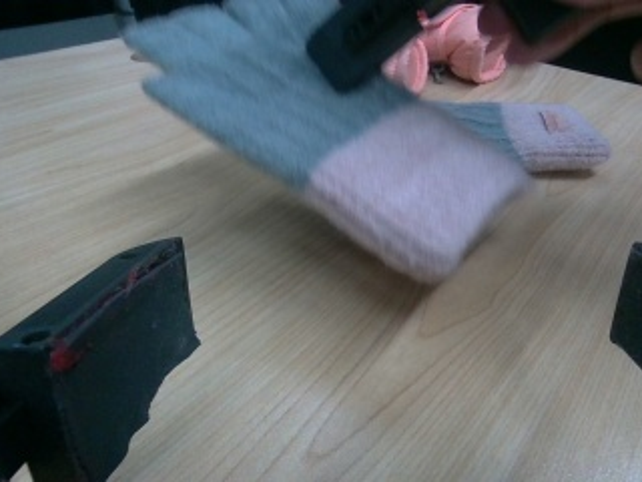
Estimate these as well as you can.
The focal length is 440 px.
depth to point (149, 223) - 21.9 cm.
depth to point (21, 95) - 35.9 cm.
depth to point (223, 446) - 13.0 cm.
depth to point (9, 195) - 24.3 cm.
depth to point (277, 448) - 12.9 cm.
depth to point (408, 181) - 15.4 cm.
